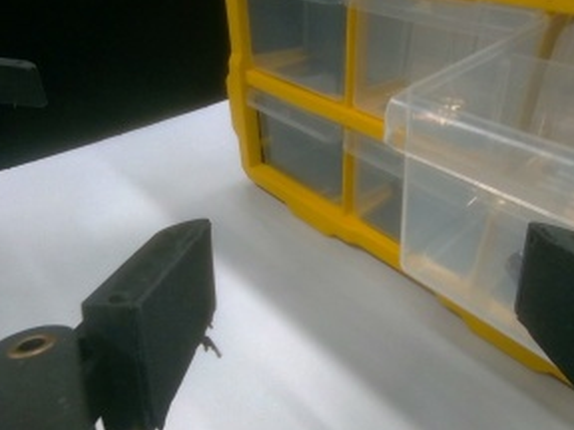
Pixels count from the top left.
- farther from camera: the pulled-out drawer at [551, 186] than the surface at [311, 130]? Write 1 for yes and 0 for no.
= 0
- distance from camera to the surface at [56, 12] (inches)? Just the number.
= 19
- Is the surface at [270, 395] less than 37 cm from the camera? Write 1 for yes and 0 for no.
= 1
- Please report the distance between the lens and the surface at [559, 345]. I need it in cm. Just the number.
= 8
